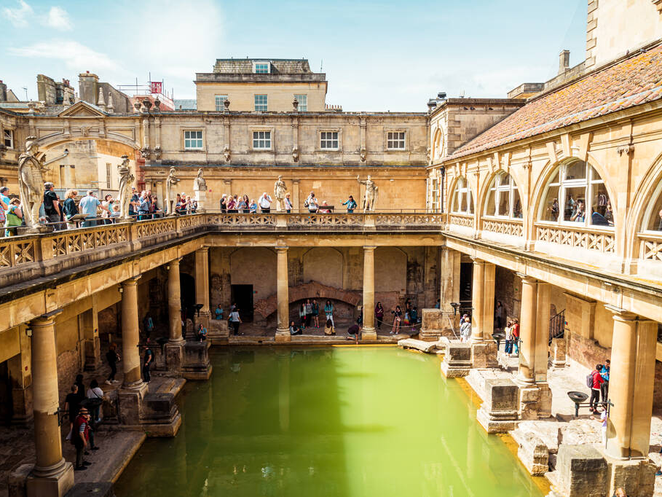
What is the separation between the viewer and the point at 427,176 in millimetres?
29328

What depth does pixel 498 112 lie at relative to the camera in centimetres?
2444

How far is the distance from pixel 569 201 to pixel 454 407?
9007 mm

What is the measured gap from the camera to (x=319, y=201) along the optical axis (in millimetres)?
29359

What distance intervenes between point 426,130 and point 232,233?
13804mm

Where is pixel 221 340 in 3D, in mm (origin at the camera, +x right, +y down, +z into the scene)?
(-5503, 4608, 23641)

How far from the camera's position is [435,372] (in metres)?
20.2

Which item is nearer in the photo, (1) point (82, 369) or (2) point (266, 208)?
(1) point (82, 369)

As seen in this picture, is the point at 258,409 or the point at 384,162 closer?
the point at 258,409

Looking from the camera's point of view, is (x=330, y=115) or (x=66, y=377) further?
(x=330, y=115)

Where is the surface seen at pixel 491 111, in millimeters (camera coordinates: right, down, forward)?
(8302, -7116, 24484)

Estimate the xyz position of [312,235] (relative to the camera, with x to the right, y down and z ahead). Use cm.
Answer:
(-92, -64, 2373)

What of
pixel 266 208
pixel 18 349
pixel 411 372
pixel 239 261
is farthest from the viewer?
pixel 239 261

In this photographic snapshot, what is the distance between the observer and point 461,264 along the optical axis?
29.0 metres

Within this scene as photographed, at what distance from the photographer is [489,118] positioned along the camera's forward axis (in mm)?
24453

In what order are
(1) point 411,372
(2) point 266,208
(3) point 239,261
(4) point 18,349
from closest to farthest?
1. (4) point 18,349
2. (1) point 411,372
3. (2) point 266,208
4. (3) point 239,261

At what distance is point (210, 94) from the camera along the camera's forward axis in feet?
108

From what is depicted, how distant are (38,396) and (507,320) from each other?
2060cm

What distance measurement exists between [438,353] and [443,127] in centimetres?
1203

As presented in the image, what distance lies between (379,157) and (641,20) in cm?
1551

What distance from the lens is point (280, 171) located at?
94.3ft

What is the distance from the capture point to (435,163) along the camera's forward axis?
2656cm

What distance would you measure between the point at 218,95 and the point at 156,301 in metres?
14.9
